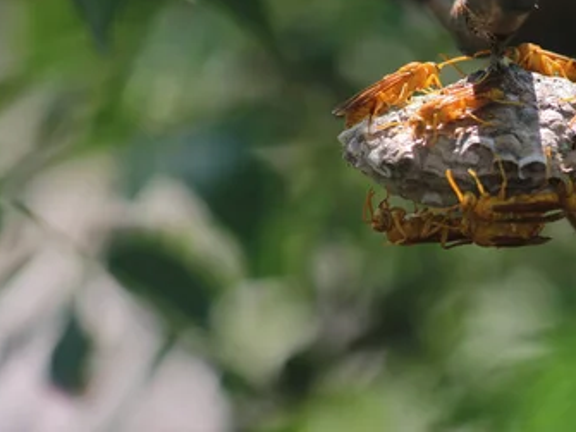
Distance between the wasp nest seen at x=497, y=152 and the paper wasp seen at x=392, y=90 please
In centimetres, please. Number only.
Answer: 3.3
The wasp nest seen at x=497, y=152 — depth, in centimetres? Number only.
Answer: 27.5
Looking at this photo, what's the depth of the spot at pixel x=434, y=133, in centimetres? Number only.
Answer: 28.3
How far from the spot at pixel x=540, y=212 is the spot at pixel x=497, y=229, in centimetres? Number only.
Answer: 0.7
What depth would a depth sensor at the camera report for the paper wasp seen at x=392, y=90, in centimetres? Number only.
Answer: 30.0
